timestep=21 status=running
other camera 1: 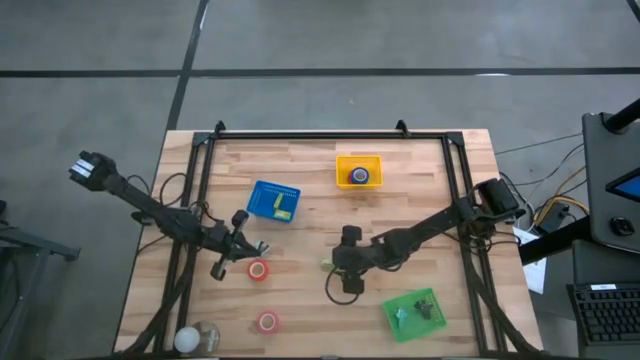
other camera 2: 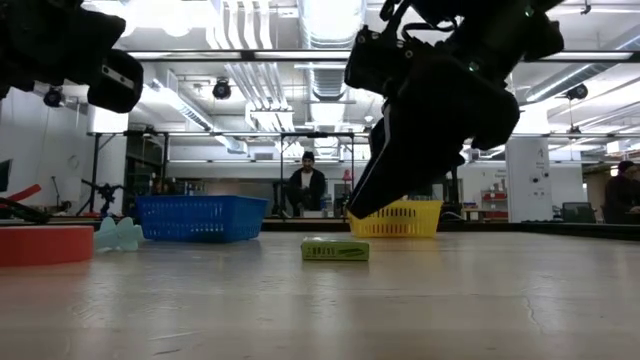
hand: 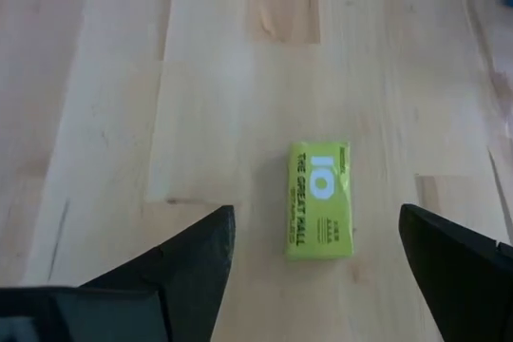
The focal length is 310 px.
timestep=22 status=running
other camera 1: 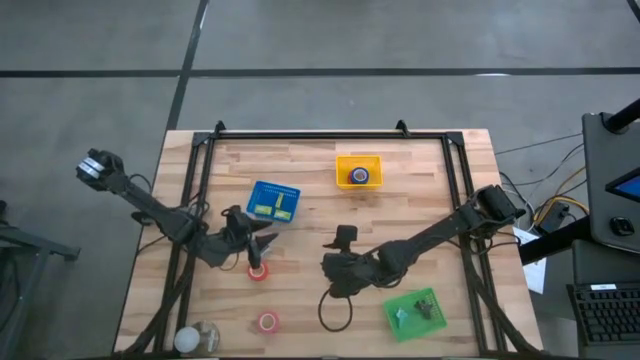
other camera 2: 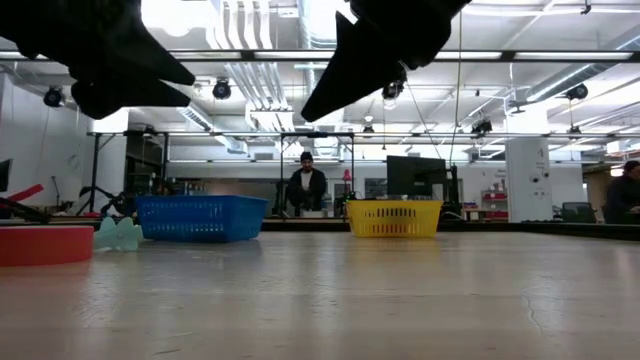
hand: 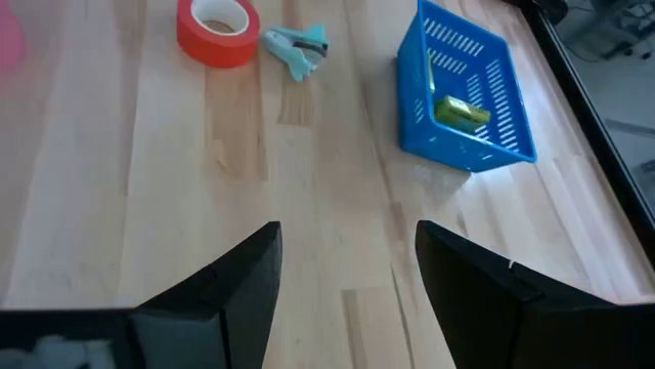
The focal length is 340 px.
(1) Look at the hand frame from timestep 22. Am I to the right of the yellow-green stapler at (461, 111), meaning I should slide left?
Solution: No.
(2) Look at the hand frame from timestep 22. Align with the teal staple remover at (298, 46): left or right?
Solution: That's left.
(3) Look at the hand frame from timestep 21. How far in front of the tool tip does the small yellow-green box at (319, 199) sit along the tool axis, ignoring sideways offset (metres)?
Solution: Looks like 0.025 m.
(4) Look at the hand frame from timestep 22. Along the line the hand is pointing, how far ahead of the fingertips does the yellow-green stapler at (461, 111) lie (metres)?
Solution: Roughly 0.221 m.
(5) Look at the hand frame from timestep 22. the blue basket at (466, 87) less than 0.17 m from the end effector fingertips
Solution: No.
